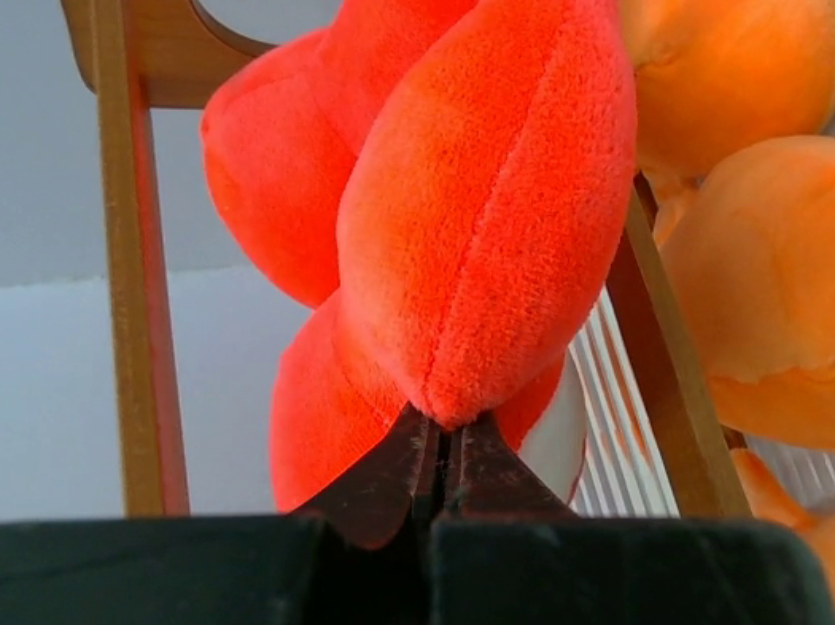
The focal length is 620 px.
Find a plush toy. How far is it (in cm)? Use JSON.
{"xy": [821, 258], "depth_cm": 18.1}
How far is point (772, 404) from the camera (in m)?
0.195
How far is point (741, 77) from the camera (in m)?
0.218
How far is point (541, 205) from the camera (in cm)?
11.2
